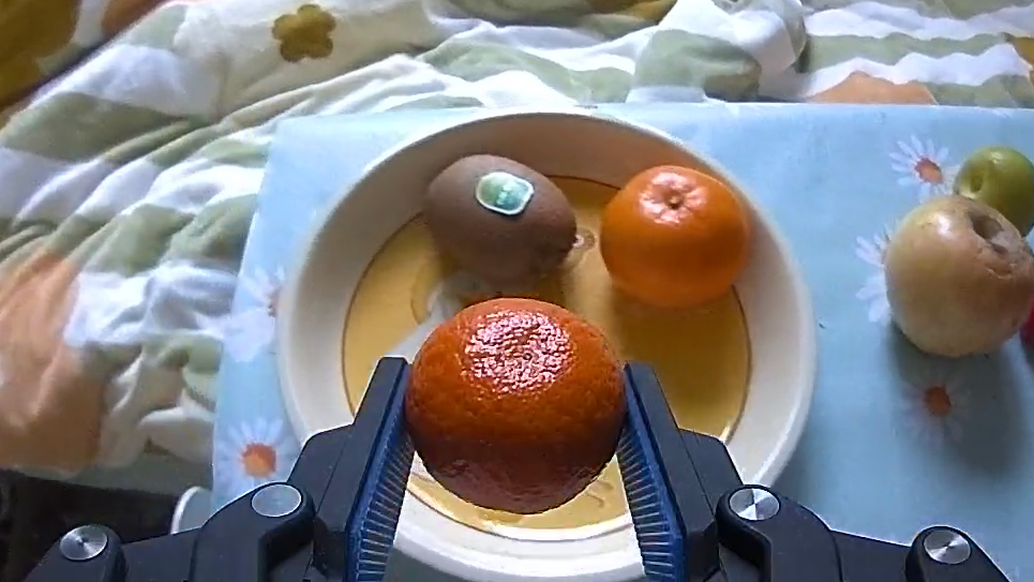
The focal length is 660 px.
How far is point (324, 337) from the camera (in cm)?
24.5
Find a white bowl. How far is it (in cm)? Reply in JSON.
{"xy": [589, 146], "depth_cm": 29.6}
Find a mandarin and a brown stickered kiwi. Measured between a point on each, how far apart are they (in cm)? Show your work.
Mandarin: pixel (512, 403), depth ≈ 9.7 cm
Brown stickered kiwi: pixel (500, 219), depth ≈ 25.1 cm
Gap across the image ≈ 2.6 cm
Depth gap = 25.1 - 9.7 = 15.4 cm
Total distance = √(gap across the image² + depth gap²) = √(2.6² + 15.4²) = 15.6 cm
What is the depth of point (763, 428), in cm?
21.4
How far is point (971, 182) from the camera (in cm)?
27.6
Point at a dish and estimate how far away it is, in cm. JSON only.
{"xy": [370, 286], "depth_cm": 27.0}
